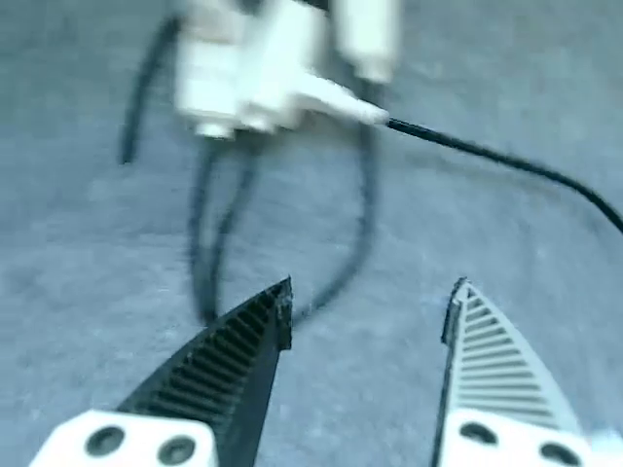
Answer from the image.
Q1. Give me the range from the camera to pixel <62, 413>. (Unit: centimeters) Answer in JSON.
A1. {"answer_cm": 23.0}

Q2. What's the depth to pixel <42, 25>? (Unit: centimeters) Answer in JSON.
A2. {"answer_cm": 22.3}

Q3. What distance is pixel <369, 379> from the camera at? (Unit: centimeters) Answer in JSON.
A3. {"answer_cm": 21.5}

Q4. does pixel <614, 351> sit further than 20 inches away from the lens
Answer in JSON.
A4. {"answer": false}

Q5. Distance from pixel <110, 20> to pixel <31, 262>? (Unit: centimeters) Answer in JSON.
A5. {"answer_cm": 12.9}

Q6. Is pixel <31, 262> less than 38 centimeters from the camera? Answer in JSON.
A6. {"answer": true}

